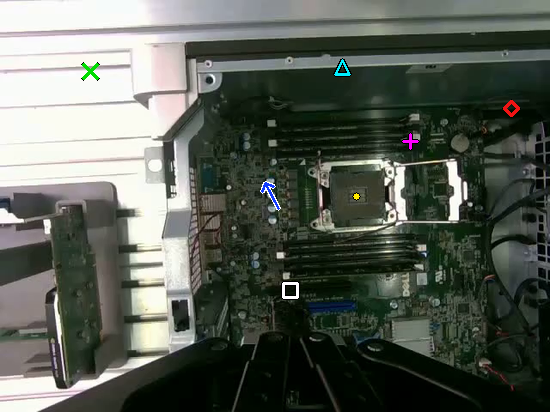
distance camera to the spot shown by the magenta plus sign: 35.0 cm
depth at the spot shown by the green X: 36.8 cm
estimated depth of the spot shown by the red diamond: 36.9 cm
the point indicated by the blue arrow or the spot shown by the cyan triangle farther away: the point indicated by the blue arrow
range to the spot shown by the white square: 35.9 cm
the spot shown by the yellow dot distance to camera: 35.8 cm
